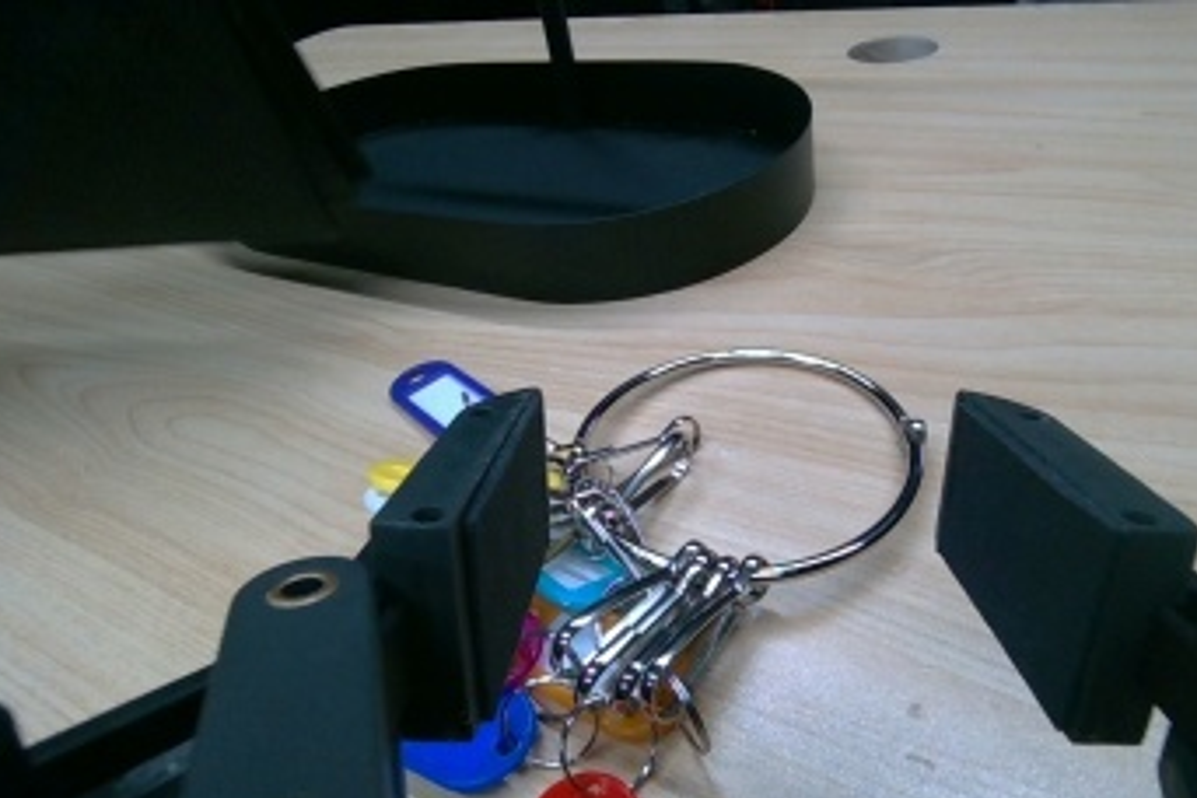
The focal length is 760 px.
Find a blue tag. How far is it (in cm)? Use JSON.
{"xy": [467, 764], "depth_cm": 13.4}
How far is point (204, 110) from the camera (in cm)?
21.8
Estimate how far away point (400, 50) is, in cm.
58.5
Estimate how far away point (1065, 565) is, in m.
0.079
